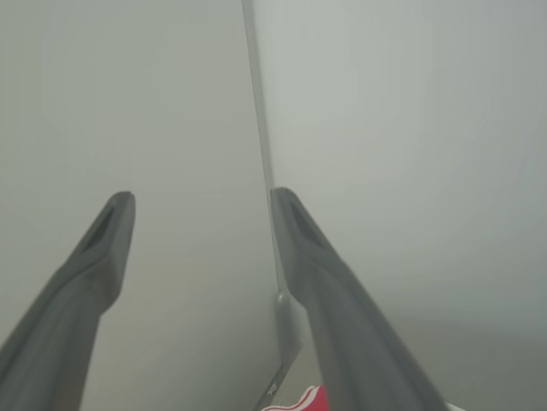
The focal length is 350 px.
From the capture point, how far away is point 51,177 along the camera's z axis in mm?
329

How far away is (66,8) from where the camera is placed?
1.057 feet

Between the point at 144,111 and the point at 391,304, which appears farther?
the point at 391,304

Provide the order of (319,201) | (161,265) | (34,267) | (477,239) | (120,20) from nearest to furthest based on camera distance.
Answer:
1. (34,267)
2. (120,20)
3. (161,265)
4. (477,239)
5. (319,201)

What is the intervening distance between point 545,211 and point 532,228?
30 mm

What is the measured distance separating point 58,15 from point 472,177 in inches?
22.72

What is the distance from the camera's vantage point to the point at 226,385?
61.9 cm

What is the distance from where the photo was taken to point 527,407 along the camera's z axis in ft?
1.222

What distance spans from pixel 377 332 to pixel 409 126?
538 millimetres

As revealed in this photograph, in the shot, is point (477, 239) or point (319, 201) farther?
point (319, 201)

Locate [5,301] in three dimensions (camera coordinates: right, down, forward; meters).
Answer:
(-0.257, 0.095, 0.302)

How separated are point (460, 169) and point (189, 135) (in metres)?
0.399

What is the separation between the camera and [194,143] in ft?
1.636

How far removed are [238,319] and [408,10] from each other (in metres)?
0.557

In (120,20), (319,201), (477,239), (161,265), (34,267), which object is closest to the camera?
(34,267)

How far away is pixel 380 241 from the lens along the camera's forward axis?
64.9cm

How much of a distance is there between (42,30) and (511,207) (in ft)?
2.082

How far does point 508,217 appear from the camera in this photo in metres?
0.538

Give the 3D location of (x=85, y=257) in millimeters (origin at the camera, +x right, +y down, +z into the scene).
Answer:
(-44, 12, 76)

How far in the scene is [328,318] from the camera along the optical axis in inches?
2.81

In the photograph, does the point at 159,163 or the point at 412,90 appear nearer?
the point at 159,163

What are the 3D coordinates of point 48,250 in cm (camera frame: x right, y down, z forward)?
(-23.4, 4.8, 33.2)

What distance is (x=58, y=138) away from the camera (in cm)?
33.2
